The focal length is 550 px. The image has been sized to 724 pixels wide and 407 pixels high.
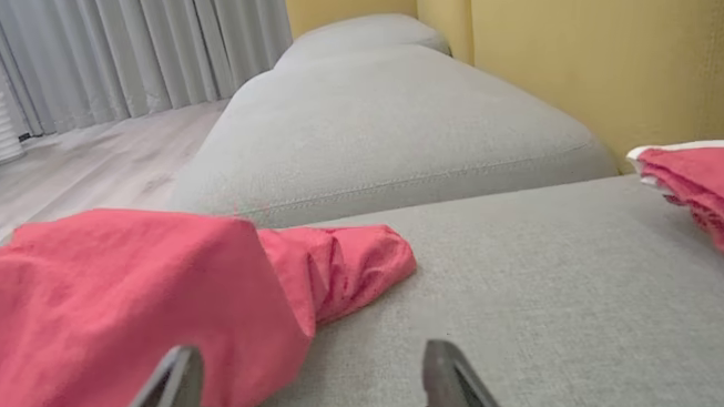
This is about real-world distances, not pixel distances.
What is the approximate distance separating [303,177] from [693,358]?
0.492m

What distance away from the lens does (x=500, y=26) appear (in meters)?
1.295

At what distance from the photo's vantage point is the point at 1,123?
120.52 inches

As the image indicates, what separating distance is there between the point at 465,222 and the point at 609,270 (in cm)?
11.6

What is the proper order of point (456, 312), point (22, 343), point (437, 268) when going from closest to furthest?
point (22, 343)
point (456, 312)
point (437, 268)

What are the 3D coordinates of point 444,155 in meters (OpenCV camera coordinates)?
(0.093, -0.052, 0.667)

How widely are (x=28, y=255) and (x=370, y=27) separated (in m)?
2.178

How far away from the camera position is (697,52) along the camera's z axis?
585 millimetres

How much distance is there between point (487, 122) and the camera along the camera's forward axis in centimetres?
73.1

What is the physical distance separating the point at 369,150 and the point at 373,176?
56mm

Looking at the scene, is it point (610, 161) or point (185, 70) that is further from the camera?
point (185, 70)

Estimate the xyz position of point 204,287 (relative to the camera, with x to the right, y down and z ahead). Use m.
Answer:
(-0.060, 0.031, 0.201)

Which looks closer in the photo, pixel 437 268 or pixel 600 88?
pixel 437 268

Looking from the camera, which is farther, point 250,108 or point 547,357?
point 250,108

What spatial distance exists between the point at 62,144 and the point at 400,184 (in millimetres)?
3258

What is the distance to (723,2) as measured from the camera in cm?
55.7

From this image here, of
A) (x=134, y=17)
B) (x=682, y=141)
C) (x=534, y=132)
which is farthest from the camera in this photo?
(x=134, y=17)

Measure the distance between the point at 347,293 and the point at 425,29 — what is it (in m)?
1.823

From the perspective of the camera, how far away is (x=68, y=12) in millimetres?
3598

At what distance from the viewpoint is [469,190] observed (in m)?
0.657

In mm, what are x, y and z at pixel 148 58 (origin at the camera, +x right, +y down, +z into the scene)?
(-1399, -941, 3693)

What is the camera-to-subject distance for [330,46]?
2.010m

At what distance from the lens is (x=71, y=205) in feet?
6.670
